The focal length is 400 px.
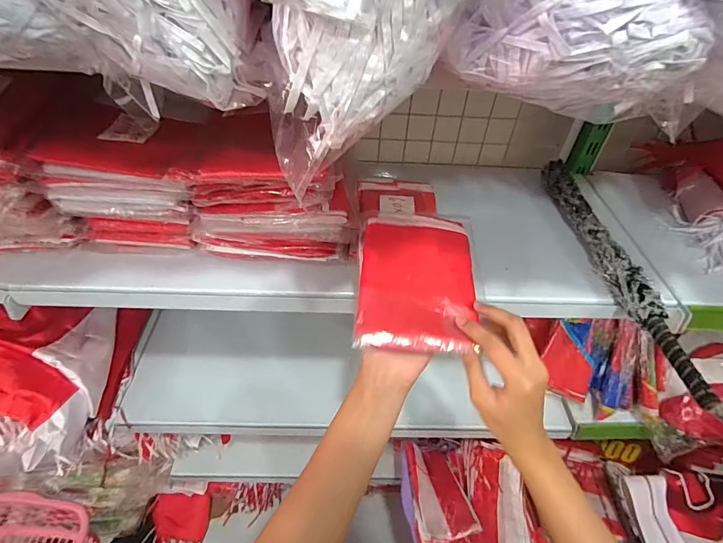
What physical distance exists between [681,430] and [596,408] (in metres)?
0.14

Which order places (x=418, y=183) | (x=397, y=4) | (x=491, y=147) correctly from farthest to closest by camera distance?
1. (x=491, y=147)
2. (x=418, y=183)
3. (x=397, y=4)

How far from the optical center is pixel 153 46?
219 millimetres

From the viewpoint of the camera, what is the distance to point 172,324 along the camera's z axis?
859mm

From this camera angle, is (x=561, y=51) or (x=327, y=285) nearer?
(x=561, y=51)

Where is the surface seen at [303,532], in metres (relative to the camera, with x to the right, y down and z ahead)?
(-0.052, 0.230, 0.350)

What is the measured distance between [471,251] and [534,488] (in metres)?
0.24

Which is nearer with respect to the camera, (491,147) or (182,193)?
(182,193)

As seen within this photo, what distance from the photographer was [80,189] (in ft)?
1.43

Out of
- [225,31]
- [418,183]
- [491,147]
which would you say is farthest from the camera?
[491,147]

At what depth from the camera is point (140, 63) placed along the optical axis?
22.9 centimetres

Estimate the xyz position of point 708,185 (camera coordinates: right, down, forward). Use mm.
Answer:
(594, -148, 678)

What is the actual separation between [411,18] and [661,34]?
0.13m

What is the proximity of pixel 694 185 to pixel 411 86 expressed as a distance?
0.72m

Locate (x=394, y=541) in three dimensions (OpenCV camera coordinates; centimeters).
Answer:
(10.2, 84.2, 123.6)

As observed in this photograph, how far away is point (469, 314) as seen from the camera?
38.8 cm

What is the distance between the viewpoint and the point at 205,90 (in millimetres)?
241

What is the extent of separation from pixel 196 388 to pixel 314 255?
491mm

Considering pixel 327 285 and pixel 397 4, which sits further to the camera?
pixel 327 285

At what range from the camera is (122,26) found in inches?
8.30

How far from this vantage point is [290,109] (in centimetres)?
23.9

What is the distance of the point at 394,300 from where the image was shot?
0.39 metres

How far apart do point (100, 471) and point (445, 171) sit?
1.17m
